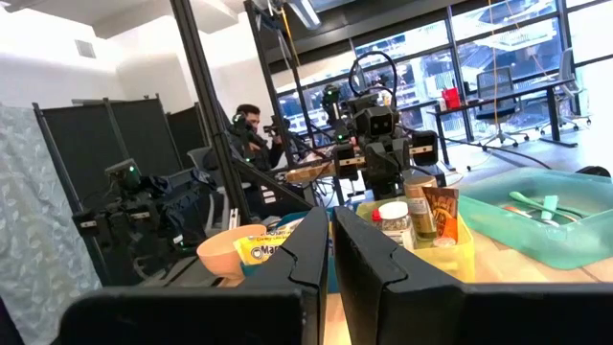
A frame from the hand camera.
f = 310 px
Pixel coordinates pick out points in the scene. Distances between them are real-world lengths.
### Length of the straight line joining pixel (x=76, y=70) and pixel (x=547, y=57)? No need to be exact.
610 centimeters

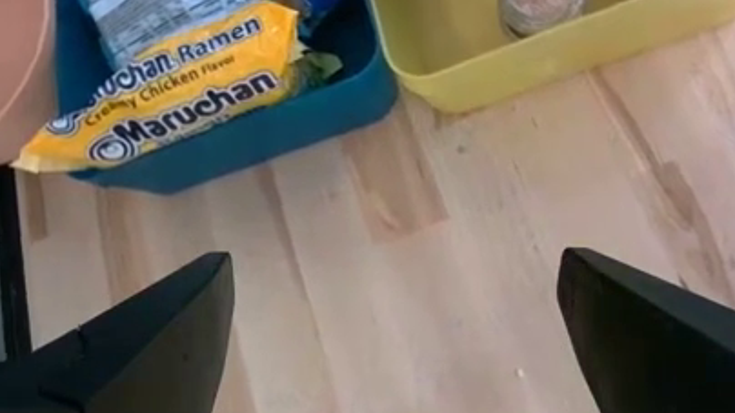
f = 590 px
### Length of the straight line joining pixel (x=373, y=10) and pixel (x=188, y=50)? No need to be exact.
9 centimeters

